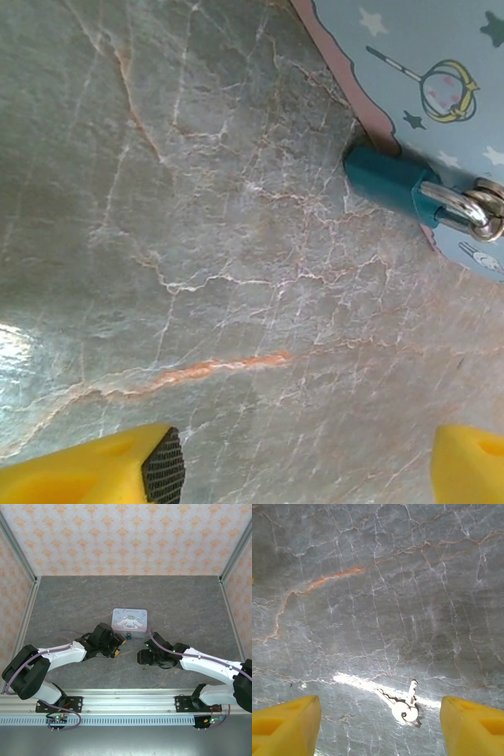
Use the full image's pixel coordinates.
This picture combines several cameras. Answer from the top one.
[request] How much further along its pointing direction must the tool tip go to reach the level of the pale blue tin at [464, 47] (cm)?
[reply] 1.9 centimeters
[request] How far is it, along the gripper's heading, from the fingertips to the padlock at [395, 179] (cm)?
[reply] 5.8 centimeters
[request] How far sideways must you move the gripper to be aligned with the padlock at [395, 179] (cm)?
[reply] 2.4 centimeters right
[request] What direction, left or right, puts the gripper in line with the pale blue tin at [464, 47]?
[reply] right
